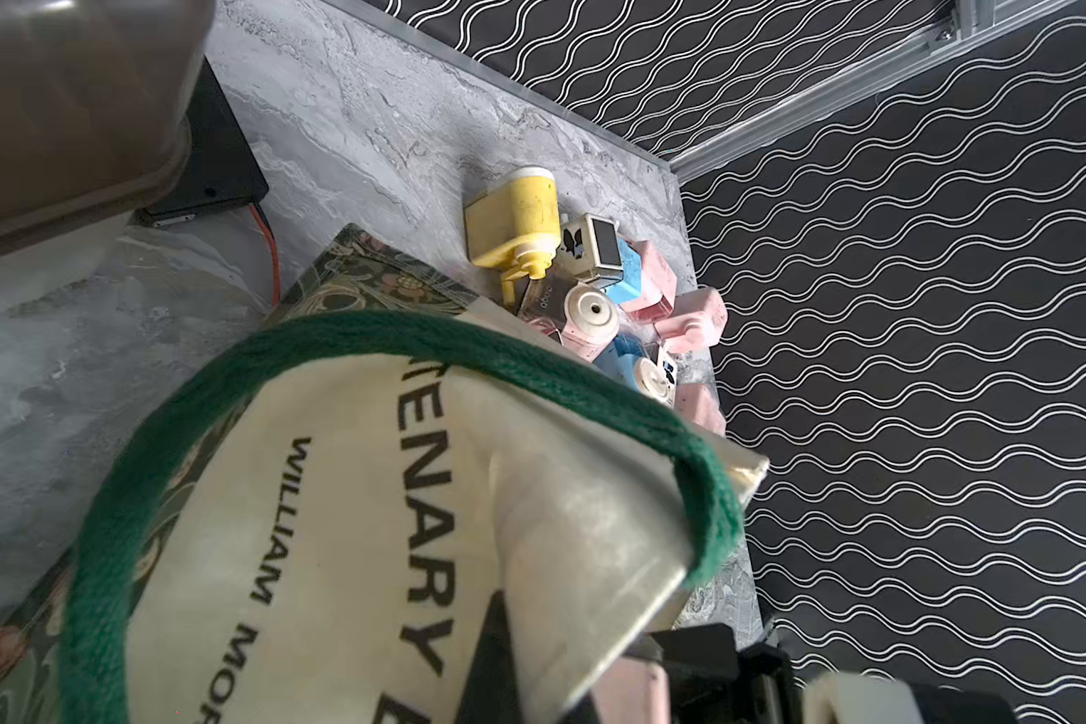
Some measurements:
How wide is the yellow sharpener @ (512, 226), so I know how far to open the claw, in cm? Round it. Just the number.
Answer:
9
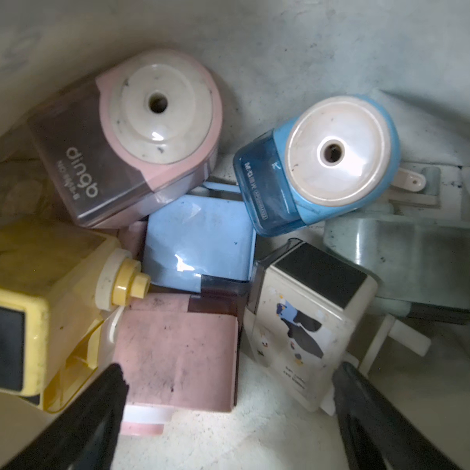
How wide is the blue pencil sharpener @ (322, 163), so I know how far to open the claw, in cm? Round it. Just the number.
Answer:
5
